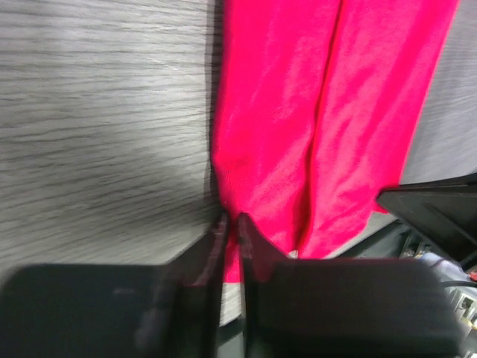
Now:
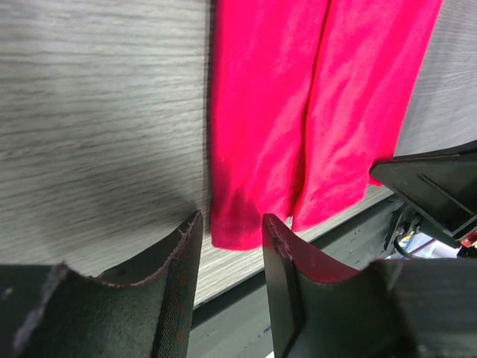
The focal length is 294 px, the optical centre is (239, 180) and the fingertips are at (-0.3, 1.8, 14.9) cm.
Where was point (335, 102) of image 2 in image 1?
[338, 141]
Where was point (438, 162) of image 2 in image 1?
[444, 193]
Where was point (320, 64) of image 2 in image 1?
[322, 108]
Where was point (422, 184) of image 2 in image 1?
[428, 213]
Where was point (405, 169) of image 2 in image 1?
[410, 198]
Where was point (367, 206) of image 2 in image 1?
[374, 230]
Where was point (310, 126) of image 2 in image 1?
[314, 167]
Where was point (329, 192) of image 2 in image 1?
[332, 225]
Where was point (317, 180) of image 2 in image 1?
[321, 216]
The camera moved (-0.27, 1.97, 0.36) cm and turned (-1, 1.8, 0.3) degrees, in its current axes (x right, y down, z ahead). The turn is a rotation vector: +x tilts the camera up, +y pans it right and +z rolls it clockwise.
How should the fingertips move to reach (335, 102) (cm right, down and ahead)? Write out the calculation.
Same point in image 1: (338, 141)
Lens distortion: small
Without the rotation = (338, 141) rotated by (1, -1.8, -0.3) degrees = (328, 136)
Shift in y = 136 - 102 = 34 px
Pixels from centre = 136 - 180 = -44 px
Depth = (focal length * move down - pixels from centre * move ahead) / shift = (294 * 1.97 - (-44) * 0.36) / 34 = (579.18 - (-15.84)) / 34 = 595.02 / 34 = 17.5 cm
Right of the camera = (x - centre x) * depth / focal length = (335 - 239) * 17.5 / 294 = 5.7 cm
Down from the camera = (y - centre y) * depth / focal length = (102 - 180) * 17.5 / 294 = -4.6 cm
From the fingertips = (right, down, depth) - fingertips = (5.7, -4.6, 17.5) - (-0.3, 1.8, 14.9) = (6.0, -6.4, 2.6) cm
Between the fingers? no
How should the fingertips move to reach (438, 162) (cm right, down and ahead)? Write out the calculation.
Same point in image 1: (444, 193)
Lens distortion: small
Without the rotation = (444, 193) rotated by (1, -1.8, -0.3) degrees = (431, 187)
Shift in y = 187 - 162 = 25 px
Pixels from centre = 187 - 180 = 7 px
Depth = (focal length * move down - pixels from centre * move ahead) / shift = (294 * 1.97 - 7 * 0.36) / 25 = (579.18 - 2.52) / 25 = 576.66 / 25 = 23.1 cm
Right of the camera ~ 15.9 cm
Down from the camera ~ -1.4 cm
From the fingertips = (right, down, depth) - fingertips = (15.9, -1.4, 23.1) - (-0.3, 1.8, 14.9) = (16.2, -3.2, 8.2) cm
Between the fingers? no
